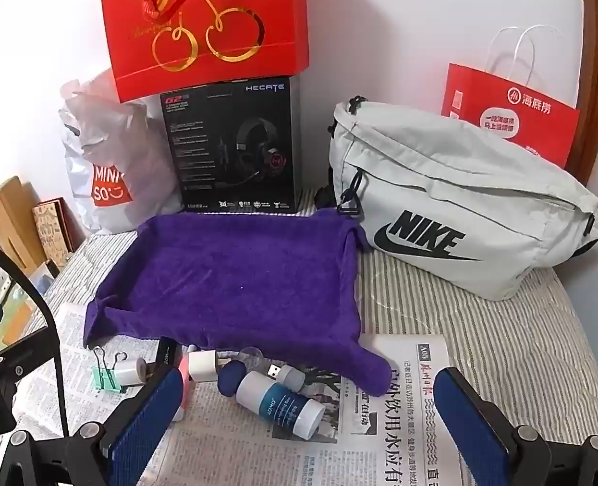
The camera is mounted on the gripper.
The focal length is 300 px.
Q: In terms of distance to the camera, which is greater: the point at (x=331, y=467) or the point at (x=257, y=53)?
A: The point at (x=257, y=53)
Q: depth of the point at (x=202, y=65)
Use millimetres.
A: 355 millimetres
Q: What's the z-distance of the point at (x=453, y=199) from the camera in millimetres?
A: 319 millimetres
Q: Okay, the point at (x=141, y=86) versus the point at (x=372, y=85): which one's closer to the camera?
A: The point at (x=141, y=86)
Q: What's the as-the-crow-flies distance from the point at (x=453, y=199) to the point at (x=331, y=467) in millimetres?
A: 317 millimetres
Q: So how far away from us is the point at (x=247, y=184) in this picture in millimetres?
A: 488 millimetres
